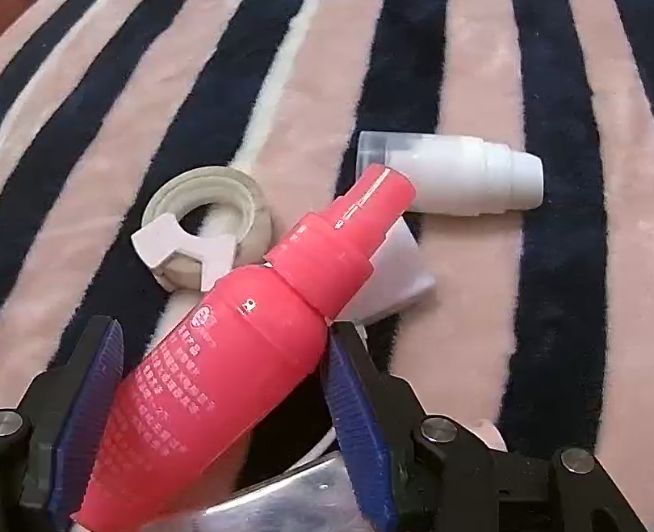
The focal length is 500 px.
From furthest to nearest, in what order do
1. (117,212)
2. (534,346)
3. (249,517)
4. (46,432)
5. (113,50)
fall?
(113,50) → (117,212) → (534,346) → (249,517) → (46,432)

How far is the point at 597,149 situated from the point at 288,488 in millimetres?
156

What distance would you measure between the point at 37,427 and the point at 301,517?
0.062 metres

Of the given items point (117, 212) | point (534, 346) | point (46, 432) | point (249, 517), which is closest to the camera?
point (46, 432)

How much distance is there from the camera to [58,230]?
0.172 m

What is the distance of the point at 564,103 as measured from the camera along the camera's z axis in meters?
0.178

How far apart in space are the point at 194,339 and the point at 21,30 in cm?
27.4

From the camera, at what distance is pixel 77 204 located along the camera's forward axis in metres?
0.176

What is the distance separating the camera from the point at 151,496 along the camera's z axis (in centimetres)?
10.4

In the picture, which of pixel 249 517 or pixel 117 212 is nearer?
pixel 249 517

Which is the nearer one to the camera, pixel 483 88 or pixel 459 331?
pixel 459 331

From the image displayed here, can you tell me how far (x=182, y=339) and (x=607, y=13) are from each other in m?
0.248

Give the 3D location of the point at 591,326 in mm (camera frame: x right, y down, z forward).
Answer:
(83, 20, 139)

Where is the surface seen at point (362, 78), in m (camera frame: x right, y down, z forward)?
(0.017, -0.075, 0.193)

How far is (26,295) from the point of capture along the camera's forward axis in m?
0.159

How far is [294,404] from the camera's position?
138 mm

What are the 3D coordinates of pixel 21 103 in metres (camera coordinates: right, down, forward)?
(-0.156, -0.083, 0.211)

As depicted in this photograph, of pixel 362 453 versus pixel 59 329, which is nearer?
pixel 362 453

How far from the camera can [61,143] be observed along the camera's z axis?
19.3 cm

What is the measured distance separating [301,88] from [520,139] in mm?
90

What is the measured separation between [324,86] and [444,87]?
49 millimetres

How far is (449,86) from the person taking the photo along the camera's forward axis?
187mm

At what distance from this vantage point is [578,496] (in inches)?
2.75
